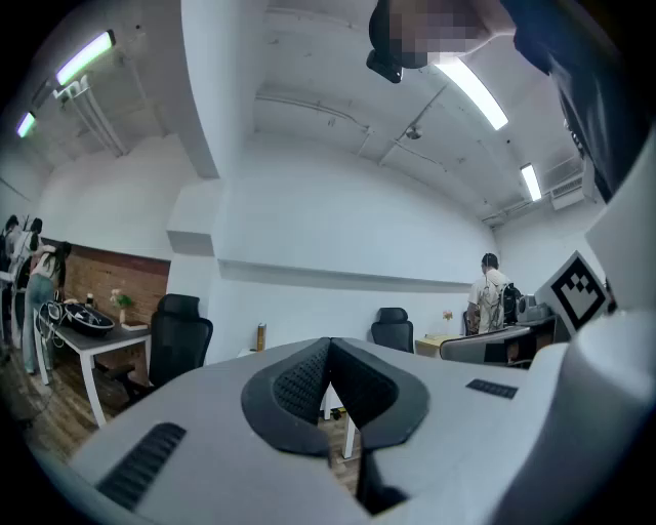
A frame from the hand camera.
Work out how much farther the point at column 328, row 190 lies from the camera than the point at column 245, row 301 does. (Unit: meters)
It's 0.36 m deeper.
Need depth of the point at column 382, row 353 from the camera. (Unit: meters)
Roughly 0.08 m.
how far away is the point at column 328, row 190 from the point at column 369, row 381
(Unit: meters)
That's roughly 1.70 m.
